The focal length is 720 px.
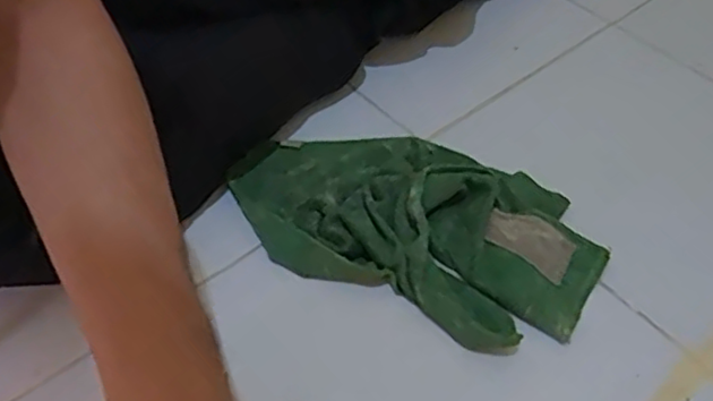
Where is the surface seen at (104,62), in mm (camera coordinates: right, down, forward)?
(-125, -68, 358)

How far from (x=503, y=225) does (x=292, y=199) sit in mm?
173

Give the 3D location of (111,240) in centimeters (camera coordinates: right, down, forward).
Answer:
(-11.6, 1.9, 34.2)

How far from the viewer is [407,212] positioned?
1.900ft

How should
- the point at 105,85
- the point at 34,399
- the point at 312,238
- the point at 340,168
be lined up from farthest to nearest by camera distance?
1. the point at 340,168
2. the point at 312,238
3. the point at 34,399
4. the point at 105,85

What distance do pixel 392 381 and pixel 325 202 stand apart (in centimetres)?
15.7

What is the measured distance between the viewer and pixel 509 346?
515mm

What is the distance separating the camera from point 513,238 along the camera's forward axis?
559 millimetres

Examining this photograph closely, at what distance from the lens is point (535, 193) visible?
622 mm

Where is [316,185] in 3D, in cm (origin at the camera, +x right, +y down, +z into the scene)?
(-3.4, -1.3, 61.7)

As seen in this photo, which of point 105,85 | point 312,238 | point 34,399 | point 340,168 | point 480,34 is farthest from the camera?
point 480,34

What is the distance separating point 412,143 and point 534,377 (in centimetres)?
23.3

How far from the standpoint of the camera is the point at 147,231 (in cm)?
35.1

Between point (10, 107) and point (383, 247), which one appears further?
point (383, 247)

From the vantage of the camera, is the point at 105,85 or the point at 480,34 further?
the point at 480,34

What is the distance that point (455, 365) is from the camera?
20.95 inches

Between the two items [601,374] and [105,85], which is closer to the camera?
[105,85]

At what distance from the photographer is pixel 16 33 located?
342 mm

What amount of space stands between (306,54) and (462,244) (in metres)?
0.21

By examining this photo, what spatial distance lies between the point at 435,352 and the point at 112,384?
0.850ft

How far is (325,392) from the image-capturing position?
0.51m

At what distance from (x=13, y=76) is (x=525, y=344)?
0.39 meters

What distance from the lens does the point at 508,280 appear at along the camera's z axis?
0.55 m
